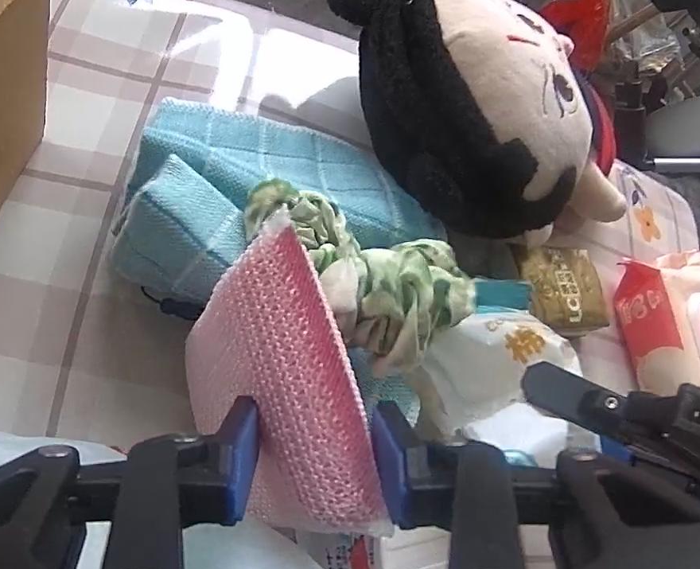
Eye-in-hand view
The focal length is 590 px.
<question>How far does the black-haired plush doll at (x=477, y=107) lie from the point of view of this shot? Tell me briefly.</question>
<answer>27 centimeters or so.</answer>
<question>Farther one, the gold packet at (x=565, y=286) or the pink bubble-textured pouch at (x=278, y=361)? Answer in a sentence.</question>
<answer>The gold packet is deeper.</answer>
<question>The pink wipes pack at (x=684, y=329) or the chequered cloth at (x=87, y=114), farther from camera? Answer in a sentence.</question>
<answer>The pink wipes pack is the farther one.</answer>
